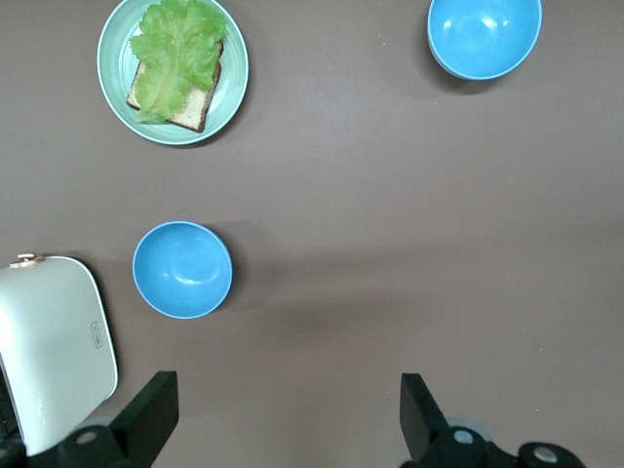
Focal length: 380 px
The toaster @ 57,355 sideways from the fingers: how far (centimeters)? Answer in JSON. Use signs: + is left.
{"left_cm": 30.6}
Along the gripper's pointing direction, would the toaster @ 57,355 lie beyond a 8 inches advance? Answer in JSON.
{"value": true}
